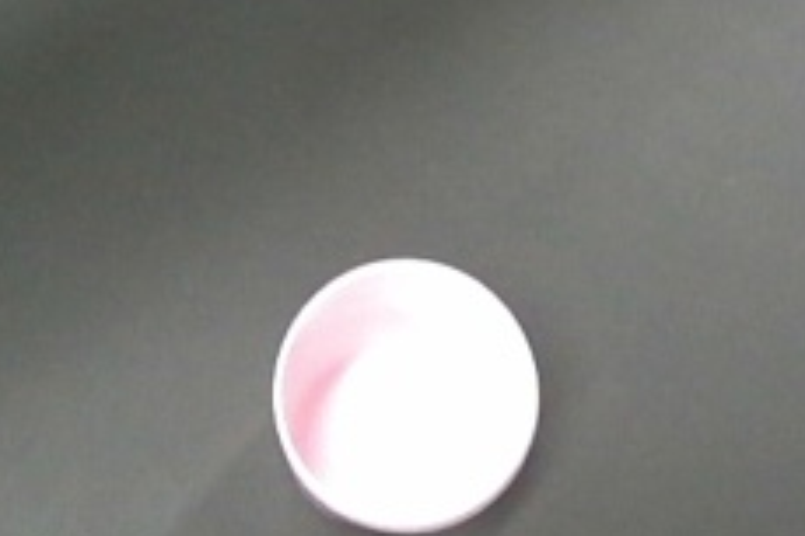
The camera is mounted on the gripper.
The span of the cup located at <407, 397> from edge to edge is 88 mm.
